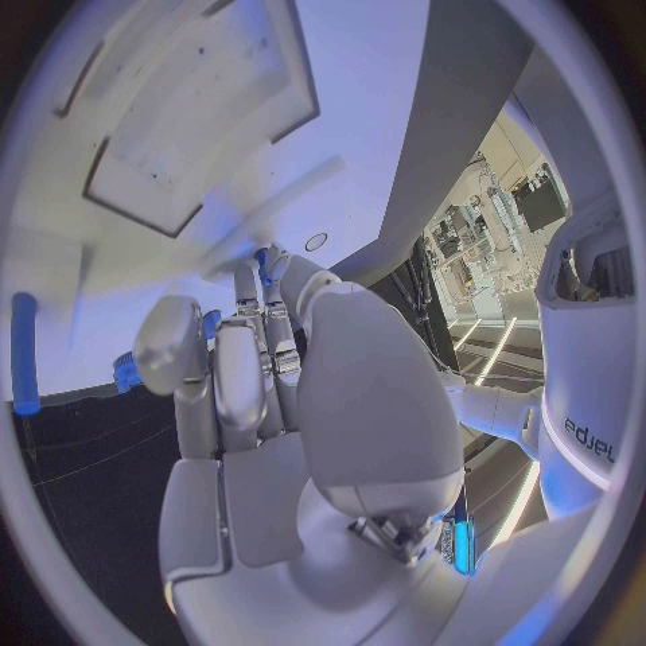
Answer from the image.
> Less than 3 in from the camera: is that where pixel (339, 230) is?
Nope.
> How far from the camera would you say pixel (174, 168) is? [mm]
37 mm.
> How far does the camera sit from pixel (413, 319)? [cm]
65.3 cm.
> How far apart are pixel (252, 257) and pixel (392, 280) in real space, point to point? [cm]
63.6 cm.
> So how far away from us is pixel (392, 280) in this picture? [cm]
65.8 cm.
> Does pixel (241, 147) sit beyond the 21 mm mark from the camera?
Yep.
